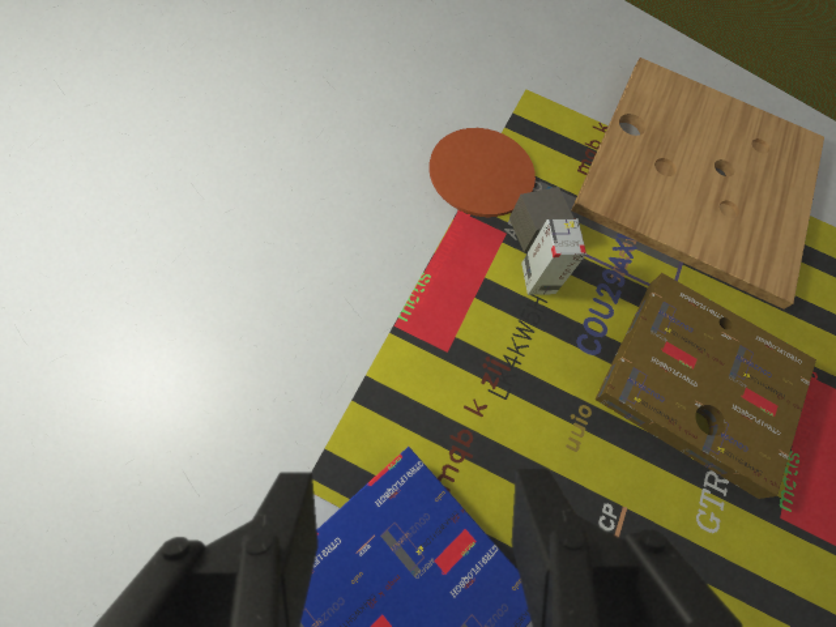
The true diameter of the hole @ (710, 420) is 21 mm.
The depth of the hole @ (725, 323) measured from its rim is 9 mm.
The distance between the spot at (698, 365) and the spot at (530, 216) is 157 mm.
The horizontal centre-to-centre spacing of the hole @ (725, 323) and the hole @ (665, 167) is 148 mm.
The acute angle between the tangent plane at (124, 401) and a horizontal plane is 0°.
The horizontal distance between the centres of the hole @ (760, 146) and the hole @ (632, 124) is 119 mm.
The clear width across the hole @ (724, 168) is 18 mm.
